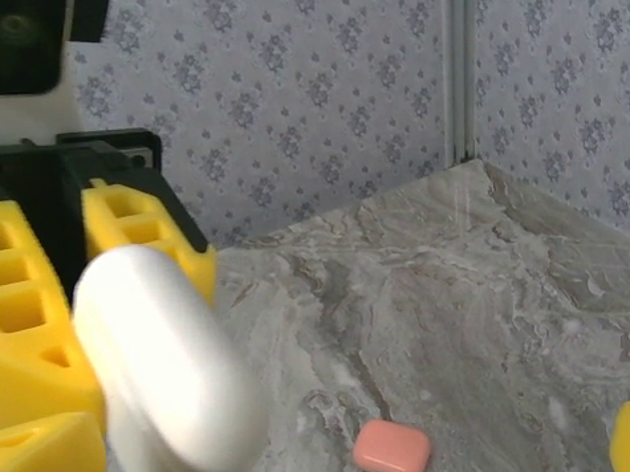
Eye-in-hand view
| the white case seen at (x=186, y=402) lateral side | left |
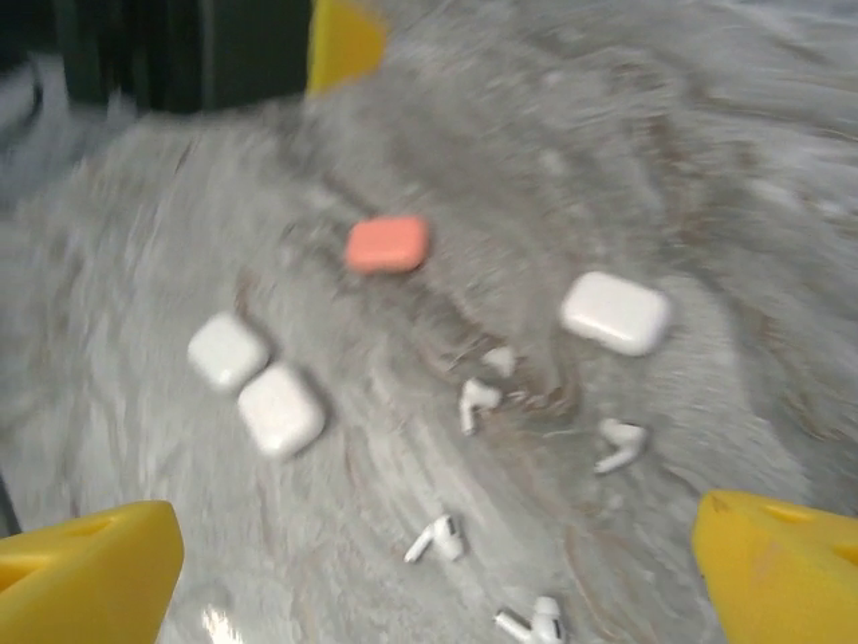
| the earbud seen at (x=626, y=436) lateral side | right |
